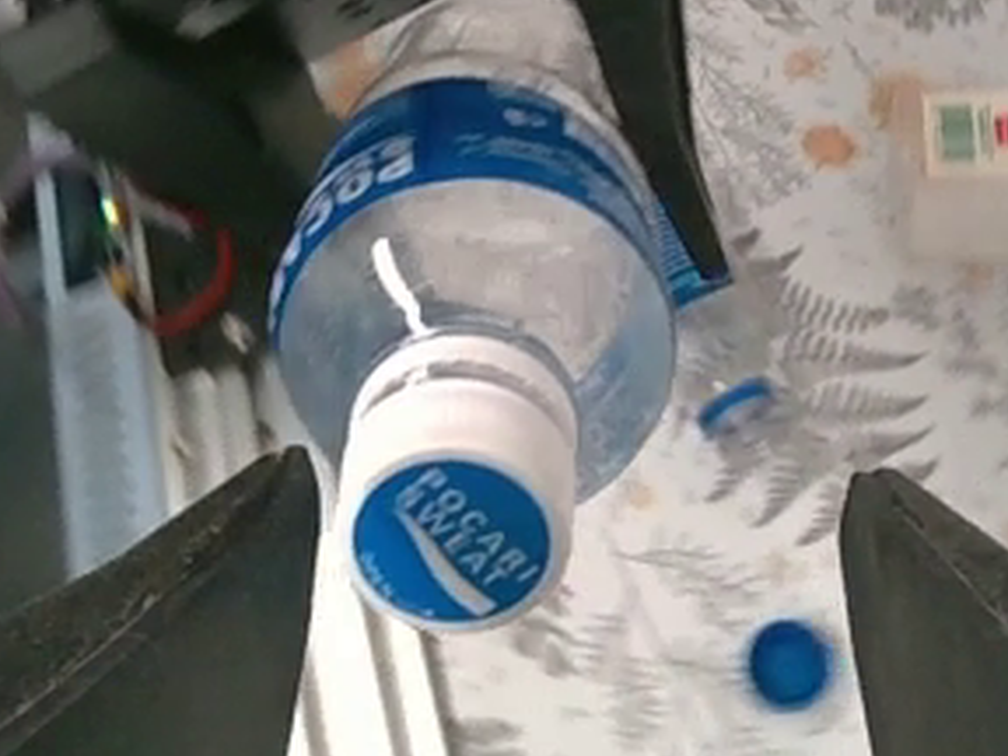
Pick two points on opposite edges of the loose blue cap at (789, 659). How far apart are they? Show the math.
Actual size ≈ 3.1 cm
Edges: (789, 621), (789, 712)
Size in pixels = 712 − 621 = 91 px
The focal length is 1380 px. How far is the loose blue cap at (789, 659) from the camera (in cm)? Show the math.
Distance = focal length × actual size / size in pixels = 1380 × 3.1 / 91 = 47.0 cm
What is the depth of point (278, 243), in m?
0.260
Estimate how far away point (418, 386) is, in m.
0.176
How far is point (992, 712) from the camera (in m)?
0.093
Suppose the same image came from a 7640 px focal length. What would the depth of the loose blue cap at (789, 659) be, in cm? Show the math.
Distance = focal length × actual size / size in pixels = 7640 × 3.1 / 91 = 260.3 cm
